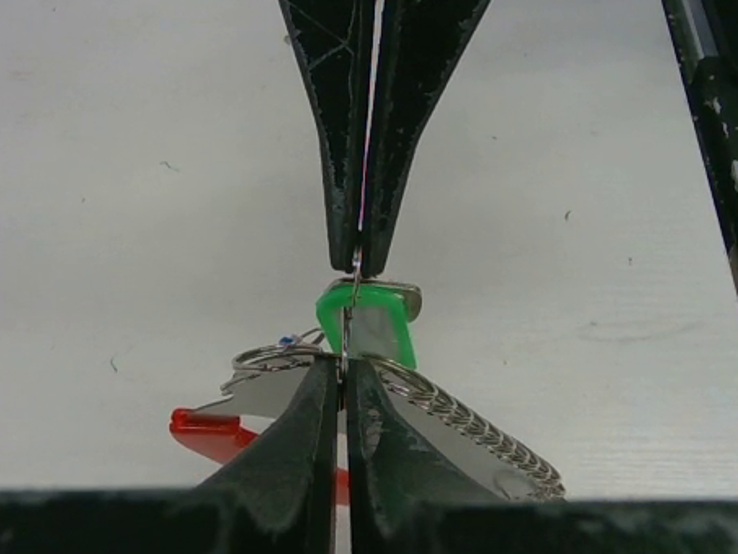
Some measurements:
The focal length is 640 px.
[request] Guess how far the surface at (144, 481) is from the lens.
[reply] Approximately 292 millimeters.
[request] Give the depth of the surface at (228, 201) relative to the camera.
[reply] Approximately 375 millimeters.
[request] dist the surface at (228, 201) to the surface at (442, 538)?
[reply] Approximately 356 millimeters.
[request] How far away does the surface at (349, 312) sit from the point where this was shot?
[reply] Approximately 146 millimeters.
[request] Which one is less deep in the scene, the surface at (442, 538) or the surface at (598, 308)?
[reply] The surface at (442, 538).
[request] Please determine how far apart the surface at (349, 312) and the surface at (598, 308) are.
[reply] Approximately 191 millimeters.
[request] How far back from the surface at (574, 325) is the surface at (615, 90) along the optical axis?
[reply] Approximately 72 millimeters.
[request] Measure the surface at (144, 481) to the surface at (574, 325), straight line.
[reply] Approximately 214 millimeters.
